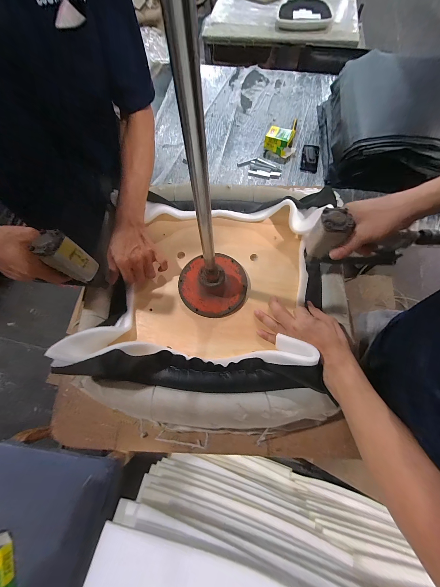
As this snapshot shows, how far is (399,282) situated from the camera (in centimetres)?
157.6

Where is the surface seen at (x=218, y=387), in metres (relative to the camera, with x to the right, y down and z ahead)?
(-0.002, 0.176, 0.420)

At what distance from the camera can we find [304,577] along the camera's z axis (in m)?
0.465

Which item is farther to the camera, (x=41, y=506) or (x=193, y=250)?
(x=41, y=506)

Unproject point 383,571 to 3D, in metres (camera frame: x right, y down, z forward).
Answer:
(0.407, 0.691, 0.556)

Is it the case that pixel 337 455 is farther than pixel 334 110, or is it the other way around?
pixel 334 110

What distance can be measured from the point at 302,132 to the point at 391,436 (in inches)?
52.50

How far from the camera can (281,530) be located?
606mm

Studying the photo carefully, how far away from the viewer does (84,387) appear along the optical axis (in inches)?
15.91

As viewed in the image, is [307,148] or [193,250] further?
[307,148]

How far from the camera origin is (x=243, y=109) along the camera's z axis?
1.216m

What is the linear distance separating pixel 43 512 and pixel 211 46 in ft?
9.682

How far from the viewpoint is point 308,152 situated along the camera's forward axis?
3.503ft

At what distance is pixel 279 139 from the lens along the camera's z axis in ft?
3.511

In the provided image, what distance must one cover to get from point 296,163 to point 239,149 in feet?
0.985

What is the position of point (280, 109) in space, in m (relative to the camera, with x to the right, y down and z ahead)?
(0.335, -1.013, 1.231)

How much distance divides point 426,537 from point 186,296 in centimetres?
43.7

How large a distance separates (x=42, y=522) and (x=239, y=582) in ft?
1.978

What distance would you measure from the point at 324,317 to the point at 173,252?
350 mm

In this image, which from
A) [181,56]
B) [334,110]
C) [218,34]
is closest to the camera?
[181,56]

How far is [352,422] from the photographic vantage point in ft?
1.051

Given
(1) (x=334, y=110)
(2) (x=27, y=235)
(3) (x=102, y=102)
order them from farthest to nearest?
(1) (x=334, y=110)
(3) (x=102, y=102)
(2) (x=27, y=235)

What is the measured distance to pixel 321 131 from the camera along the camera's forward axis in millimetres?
1130
